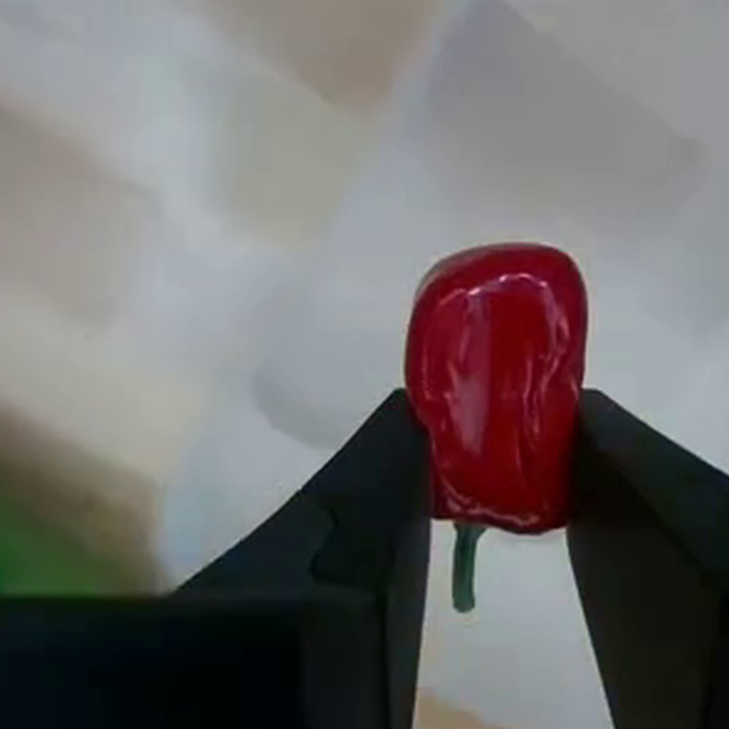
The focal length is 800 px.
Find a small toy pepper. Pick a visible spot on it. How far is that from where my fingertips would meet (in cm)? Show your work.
Where the fingertips would meet: pixel (511, 431), depth: about 10.9 cm
Small toy pepper: pixel (497, 381), depth: about 9.5 cm
Ahead = object depth - fingertip depth = 9.5 - 10.9 = -1.4 cm
Right of the fingertips: about -0.3 cm
Down from the fingertips: about -0.8 cm
Total distance = sqrt(ahead^2 + right^2 + down^2) = sqrt((-1.4)^2 + (-0.3)^2 + (-0.8)^2) = 1.6 cm
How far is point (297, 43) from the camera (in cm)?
19.8
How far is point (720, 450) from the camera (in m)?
0.24
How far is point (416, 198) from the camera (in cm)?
21.1
